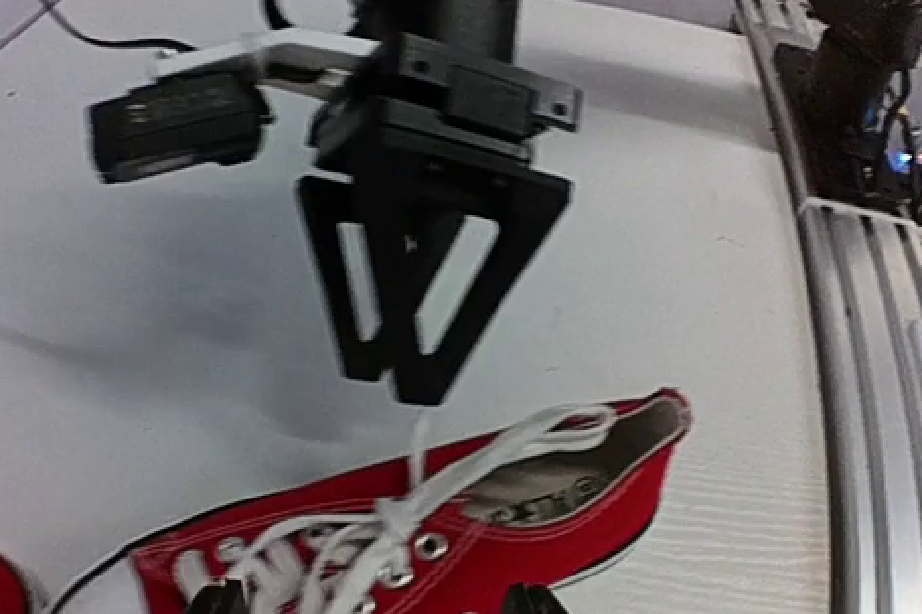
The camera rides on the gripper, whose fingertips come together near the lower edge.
Along the tool axis, the shoe at 366,567 sits beyond the tool tip by 8 cm.
